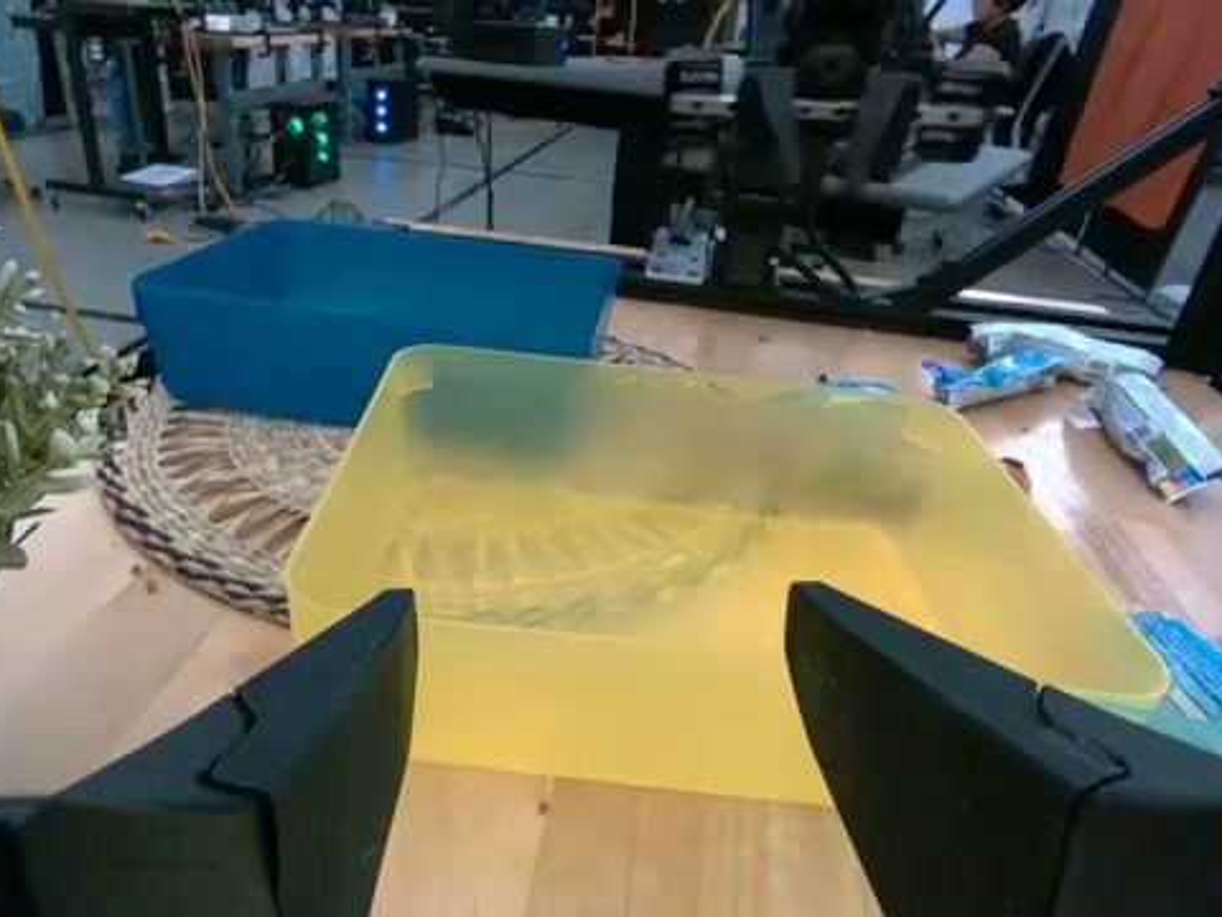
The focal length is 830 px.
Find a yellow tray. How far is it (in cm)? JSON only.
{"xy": [602, 505], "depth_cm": 41.1}
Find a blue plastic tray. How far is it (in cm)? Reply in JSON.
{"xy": [286, 309], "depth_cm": 42.7}
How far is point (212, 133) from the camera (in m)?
4.58
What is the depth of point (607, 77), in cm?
114.1
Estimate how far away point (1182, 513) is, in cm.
45.6
